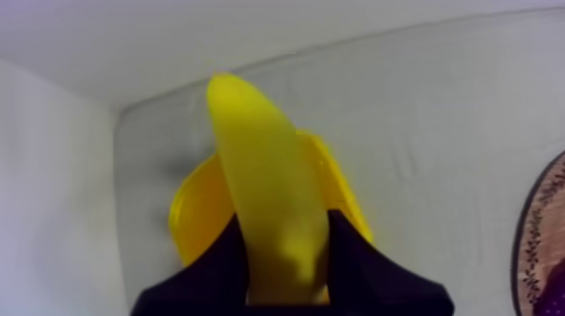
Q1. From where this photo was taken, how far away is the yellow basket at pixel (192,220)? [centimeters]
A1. About 34.4cm.

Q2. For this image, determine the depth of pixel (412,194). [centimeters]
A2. I'd estimate 38.9cm.

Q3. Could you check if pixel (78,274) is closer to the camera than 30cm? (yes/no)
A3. No

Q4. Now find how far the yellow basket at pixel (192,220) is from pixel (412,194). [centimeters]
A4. Best guess: 26.8cm.

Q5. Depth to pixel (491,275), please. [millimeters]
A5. The depth is 339mm.

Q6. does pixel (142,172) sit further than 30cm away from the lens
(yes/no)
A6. Yes

